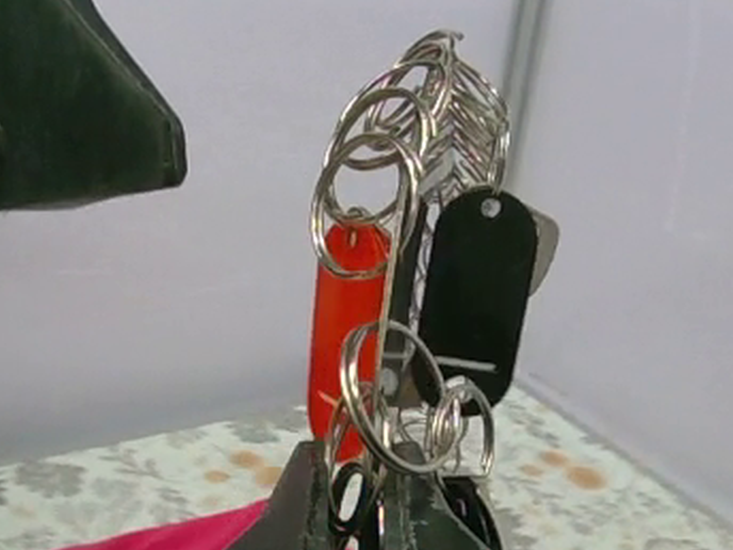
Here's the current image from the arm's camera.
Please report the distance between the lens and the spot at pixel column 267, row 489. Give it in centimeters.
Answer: 73 centimeters
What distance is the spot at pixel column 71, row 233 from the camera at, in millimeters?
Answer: 759 millimeters
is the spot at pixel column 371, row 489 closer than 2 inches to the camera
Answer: No
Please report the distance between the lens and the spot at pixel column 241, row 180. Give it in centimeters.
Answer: 83 centimeters
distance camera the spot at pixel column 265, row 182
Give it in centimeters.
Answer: 84 centimeters
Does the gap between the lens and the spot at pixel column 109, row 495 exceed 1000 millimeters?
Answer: No
